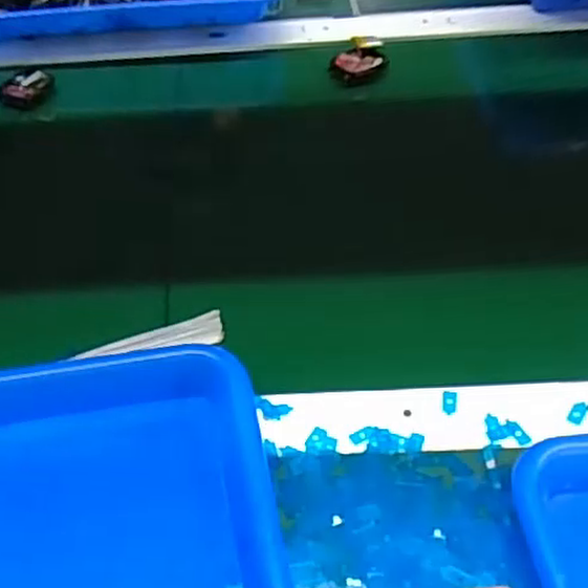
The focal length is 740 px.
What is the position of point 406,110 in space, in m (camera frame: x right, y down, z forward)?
(0.149, -0.244, 1.059)

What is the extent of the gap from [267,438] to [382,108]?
760mm

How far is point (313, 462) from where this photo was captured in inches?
15.21

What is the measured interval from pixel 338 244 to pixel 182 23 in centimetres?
48.6

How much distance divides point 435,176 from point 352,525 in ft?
2.535

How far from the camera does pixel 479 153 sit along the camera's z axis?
3.423ft

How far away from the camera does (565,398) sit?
422 millimetres

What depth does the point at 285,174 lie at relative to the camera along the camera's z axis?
1099 mm

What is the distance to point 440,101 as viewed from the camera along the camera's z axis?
104.5 centimetres

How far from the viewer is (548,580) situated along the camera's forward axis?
320 millimetres

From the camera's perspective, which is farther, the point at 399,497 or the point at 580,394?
the point at 580,394

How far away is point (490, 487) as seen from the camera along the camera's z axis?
1.246ft

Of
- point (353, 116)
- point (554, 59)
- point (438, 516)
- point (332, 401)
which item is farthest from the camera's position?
point (353, 116)

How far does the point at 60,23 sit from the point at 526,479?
1.832 ft

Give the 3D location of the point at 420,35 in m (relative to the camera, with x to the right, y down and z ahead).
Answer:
(0.112, -0.230, 0.714)

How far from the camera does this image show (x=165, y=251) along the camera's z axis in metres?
1.089

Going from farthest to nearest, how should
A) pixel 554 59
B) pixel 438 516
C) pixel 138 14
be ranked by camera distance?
pixel 554 59 > pixel 138 14 > pixel 438 516

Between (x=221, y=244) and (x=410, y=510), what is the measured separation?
2.552 feet

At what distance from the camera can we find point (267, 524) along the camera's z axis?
33.4cm

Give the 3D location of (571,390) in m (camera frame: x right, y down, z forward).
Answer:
(0.155, 0.056, 0.432)

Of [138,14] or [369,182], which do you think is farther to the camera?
[369,182]

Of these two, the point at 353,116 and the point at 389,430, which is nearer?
the point at 389,430

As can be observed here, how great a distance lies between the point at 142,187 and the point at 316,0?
40.7 centimetres
